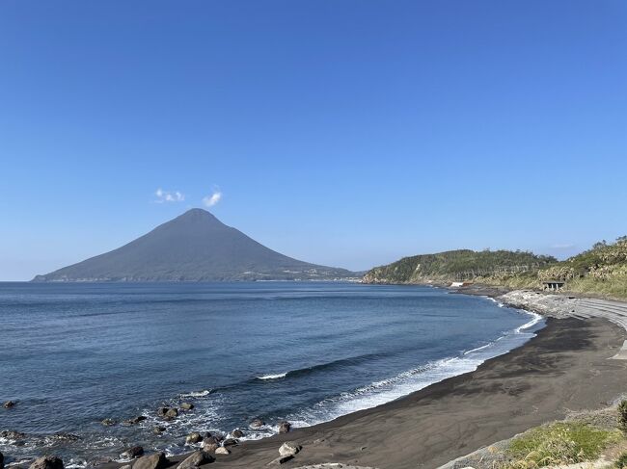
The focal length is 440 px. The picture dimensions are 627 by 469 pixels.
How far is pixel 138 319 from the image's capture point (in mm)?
74875

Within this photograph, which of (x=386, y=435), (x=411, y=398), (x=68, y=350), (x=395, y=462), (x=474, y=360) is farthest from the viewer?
(x=68, y=350)

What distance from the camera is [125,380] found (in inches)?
1218

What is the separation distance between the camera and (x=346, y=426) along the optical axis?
2069 cm

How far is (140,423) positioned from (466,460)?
54.6 ft

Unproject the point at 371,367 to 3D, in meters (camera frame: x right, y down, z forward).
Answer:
(4.71, 10.75, 35.16)

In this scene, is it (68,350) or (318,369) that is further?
(68,350)

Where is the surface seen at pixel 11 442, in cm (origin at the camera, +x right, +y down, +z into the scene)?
(-1382, 952, 1991)

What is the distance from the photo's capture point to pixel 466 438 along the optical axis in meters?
17.7

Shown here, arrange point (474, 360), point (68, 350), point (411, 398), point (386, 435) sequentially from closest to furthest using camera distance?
1. point (386, 435)
2. point (411, 398)
3. point (474, 360)
4. point (68, 350)

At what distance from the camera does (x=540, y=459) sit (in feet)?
36.1

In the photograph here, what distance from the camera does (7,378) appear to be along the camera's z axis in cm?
3203

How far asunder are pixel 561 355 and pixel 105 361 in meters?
38.2

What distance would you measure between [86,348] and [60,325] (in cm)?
2435

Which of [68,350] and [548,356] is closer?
[548,356]

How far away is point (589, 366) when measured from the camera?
97.0 ft

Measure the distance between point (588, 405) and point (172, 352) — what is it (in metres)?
34.1

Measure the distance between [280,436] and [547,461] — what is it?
40.5 ft

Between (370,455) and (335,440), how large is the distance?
91.5 inches

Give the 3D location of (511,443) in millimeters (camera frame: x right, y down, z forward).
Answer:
(5988, 6323, 13156)

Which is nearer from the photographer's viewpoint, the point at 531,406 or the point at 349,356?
the point at 531,406

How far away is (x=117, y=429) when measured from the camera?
21391 mm

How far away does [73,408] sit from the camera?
81.4 feet
